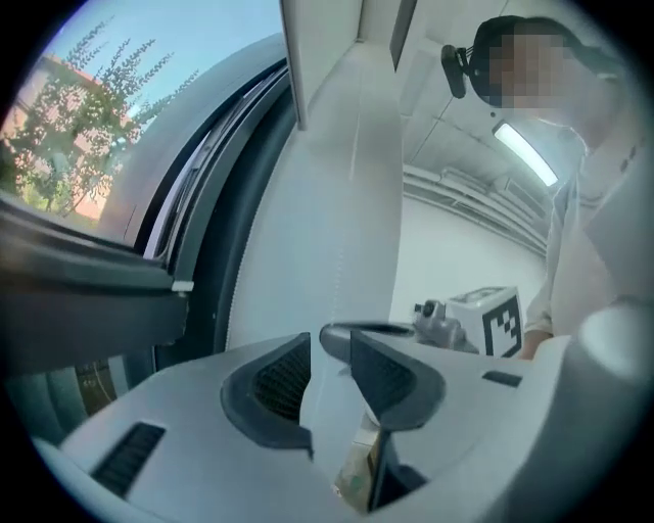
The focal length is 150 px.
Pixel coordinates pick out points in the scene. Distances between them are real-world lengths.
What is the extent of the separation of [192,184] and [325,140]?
0.237 metres

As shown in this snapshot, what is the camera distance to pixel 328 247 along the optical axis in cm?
21.9

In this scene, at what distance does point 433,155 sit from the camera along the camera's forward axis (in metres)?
1.451

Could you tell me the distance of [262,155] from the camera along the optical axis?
207 millimetres

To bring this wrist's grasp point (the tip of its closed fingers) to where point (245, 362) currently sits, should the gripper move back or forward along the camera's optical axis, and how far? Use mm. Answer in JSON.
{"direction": "back", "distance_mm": 46}

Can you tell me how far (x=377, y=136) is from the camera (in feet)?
0.831

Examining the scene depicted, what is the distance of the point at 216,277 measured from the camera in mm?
177

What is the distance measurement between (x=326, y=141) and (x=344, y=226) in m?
0.180

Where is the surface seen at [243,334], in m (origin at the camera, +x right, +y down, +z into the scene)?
(-0.126, 0.111, 0.199)

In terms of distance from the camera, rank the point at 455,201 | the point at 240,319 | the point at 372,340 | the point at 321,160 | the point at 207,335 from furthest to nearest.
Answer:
the point at 455,201 > the point at 321,160 > the point at 240,319 > the point at 207,335 > the point at 372,340

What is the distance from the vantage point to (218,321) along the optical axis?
0.560ft

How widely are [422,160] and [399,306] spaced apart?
1.845 m

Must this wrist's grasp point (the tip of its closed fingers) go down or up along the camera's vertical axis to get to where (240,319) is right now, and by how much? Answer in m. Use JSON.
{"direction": "down", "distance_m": 0.035}

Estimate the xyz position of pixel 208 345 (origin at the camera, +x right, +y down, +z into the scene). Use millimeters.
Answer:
(-163, 117, 163)

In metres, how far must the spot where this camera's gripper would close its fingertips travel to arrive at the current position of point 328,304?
0.097

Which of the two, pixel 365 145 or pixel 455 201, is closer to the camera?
pixel 365 145

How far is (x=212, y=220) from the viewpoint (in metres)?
0.186

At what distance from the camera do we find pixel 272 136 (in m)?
0.214

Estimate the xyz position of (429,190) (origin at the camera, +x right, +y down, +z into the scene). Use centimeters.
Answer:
(125.7, -86.6, 162.7)

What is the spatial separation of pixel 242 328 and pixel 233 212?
168 mm

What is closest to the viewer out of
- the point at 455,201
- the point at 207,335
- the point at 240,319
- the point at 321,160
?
the point at 207,335

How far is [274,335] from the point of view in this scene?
7.87 inches

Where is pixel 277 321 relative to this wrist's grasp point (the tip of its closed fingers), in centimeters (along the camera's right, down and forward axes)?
(-8.0, 3.4, 9.4)

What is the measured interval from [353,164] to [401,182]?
8.8 cm

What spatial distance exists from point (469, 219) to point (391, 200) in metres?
2.627

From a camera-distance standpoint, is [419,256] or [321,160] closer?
[321,160]
